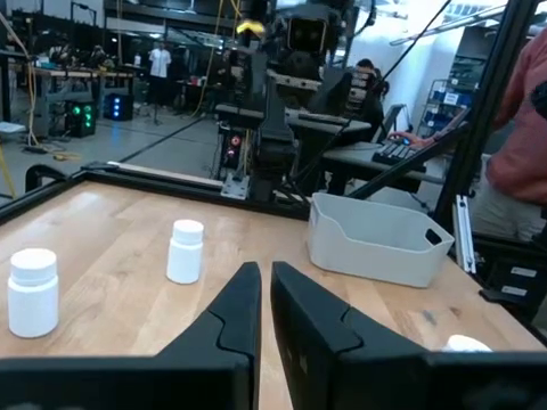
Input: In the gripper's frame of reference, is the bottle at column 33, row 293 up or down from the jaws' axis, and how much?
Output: It's 0.12 m down.
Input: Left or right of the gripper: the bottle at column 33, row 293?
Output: I'm going with left.
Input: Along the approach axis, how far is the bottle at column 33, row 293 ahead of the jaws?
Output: 0.17 m along the approach axis.
